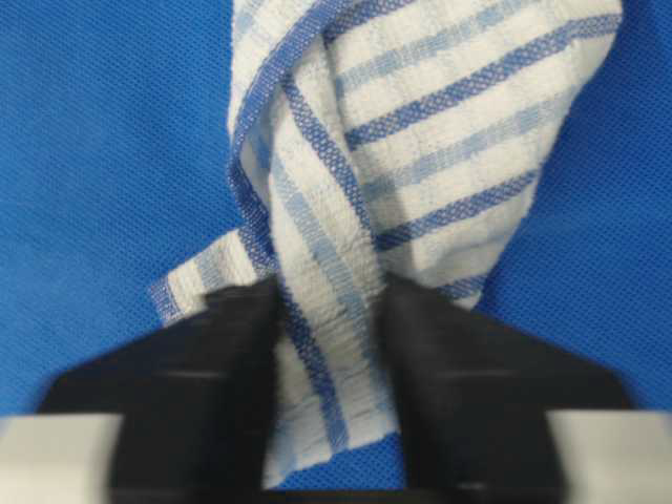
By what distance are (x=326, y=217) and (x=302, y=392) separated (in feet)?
0.139

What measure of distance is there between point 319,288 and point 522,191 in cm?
5.5

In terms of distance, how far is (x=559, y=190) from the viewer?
17.8 centimetres

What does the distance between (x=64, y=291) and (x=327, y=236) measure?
0.238ft

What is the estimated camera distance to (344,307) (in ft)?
0.527

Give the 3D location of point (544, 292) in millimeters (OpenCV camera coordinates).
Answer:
(54, 8, 175)

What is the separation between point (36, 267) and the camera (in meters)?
0.179

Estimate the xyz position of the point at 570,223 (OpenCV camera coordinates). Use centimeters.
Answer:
(6.2, -1.0, 17.7)

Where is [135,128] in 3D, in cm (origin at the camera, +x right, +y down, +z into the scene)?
(-5.3, -3.6, 18.3)

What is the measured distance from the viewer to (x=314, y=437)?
168mm

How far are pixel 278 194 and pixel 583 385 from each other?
0.313 ft

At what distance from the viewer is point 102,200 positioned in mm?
181

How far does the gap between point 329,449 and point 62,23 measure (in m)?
0.135

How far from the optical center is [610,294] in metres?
0.174

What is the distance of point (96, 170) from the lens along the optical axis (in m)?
0.182

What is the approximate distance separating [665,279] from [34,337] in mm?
163

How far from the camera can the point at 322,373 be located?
16.4 cm

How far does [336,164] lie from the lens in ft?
0.521
